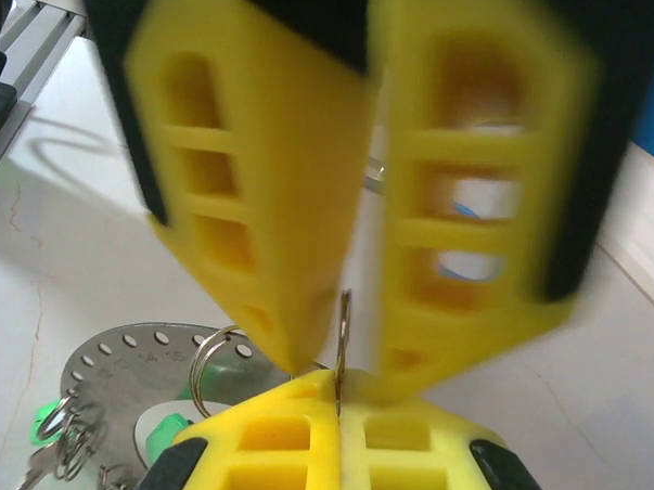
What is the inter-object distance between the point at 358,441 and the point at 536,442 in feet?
0.95

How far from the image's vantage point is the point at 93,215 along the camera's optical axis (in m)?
0.29

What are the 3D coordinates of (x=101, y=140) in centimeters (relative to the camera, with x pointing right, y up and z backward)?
(-18.5, 8.6, -34.8)

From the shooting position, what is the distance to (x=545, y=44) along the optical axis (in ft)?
0.12

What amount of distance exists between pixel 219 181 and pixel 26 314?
8.52 inches

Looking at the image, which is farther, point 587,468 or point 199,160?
point 587,468

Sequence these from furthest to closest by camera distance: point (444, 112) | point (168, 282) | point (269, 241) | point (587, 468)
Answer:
point (587, 468)
point (168, 282)
point (269, 241)
point (444, 112)

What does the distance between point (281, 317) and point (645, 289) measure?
0.68 m

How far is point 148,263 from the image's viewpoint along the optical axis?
27.6 centimetres

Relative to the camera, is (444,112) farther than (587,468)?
No

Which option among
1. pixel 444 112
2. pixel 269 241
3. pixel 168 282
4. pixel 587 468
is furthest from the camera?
pixel 587 468

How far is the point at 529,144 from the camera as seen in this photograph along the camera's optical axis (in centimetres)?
4.0

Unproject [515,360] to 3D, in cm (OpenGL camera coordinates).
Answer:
(15.7, -9.6, -35.2)

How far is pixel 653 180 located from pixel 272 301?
71.3 centimetres

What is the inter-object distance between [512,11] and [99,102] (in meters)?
0.43

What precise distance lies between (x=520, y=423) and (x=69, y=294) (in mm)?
306

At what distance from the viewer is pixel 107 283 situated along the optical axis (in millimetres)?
254

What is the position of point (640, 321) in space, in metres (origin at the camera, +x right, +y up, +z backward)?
(0.372, -0.091, -0.497)

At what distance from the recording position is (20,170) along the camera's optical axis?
0.956 feet

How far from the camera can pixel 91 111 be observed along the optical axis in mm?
371

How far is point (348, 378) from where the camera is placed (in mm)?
85

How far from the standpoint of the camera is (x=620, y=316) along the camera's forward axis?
485mm

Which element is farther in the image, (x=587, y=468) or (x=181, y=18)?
(x=587, y=468)
